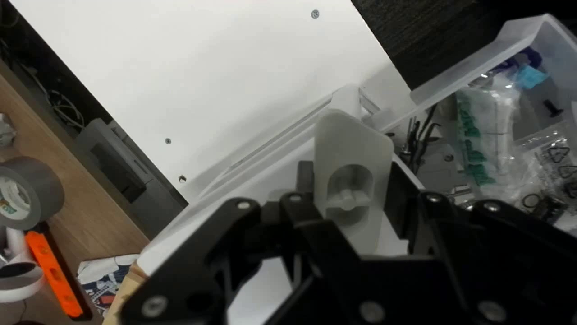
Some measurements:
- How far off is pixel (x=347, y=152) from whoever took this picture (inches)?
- about 6.1 inches
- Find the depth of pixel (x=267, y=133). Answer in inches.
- about 14.7 inches
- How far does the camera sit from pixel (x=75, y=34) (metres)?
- about 0.376 metres
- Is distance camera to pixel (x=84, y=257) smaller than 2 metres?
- yes
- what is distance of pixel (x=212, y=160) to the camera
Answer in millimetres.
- about 399 millimetres
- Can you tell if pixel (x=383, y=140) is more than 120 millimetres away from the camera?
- yes
